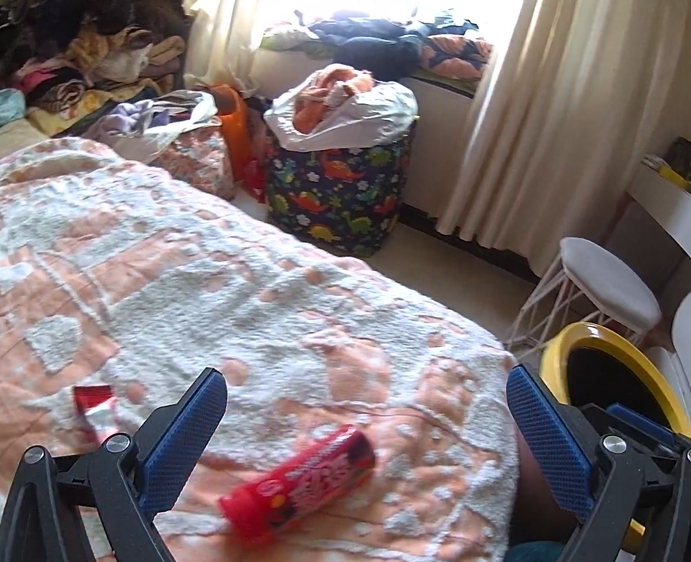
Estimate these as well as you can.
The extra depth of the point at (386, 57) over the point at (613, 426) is 41.0 inches.
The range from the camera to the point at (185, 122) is 42.8 inches.
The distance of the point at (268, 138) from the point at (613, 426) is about 49.6 inches.
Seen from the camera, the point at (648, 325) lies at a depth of 22.7 inches.
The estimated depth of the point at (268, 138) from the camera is 45.4 inches.
